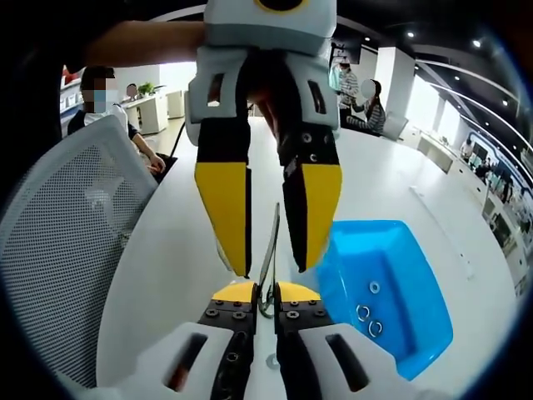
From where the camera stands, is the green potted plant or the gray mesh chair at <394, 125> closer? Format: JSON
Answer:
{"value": "gray mesh chair"}
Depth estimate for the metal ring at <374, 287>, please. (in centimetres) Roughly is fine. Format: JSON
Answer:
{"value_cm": 16}
